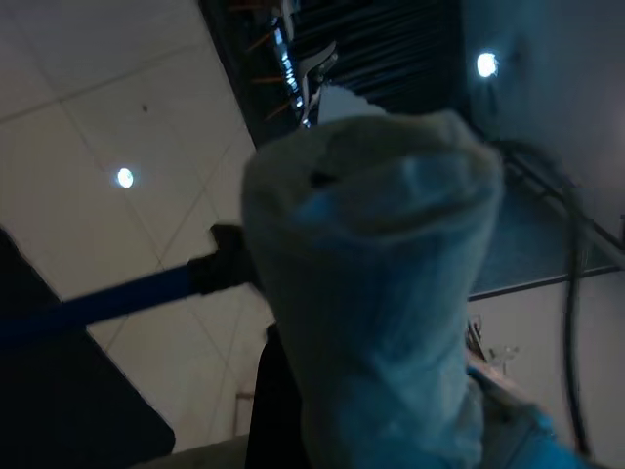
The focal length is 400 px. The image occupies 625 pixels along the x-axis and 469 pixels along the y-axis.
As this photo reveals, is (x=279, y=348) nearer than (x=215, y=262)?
Yes

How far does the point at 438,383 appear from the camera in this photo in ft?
0.223

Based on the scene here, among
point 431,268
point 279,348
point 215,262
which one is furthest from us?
point 215,262

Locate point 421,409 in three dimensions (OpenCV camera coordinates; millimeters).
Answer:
(18, 31, 68)

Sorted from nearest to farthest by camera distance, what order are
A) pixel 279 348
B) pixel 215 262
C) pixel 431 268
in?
pixel 431 268 → pixel 279 348 → pixel 215 262

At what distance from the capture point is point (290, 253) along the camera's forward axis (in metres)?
0.062

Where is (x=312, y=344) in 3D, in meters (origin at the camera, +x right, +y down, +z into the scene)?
(-0.001, 0.019, 0.067)

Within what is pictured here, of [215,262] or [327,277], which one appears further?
[215,262]

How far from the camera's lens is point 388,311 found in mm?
60

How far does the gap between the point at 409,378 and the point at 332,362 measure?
1.3 cm

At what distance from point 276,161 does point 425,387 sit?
4.6 cm

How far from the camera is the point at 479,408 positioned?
0.258 ft

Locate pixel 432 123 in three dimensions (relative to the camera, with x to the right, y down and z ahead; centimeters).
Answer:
(1.9, -1.7, 6.4)

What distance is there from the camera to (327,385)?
69 millimetres

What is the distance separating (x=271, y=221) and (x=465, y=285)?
32mm

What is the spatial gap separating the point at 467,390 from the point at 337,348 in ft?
0.094

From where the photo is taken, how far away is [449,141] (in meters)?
0.061

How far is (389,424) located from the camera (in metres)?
0.068

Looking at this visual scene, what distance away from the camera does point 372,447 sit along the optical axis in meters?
0.071

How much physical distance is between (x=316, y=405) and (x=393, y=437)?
14 millimetres

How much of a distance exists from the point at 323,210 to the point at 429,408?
40 mm

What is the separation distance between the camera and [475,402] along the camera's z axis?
75 millimetres

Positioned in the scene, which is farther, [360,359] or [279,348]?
[279,348]
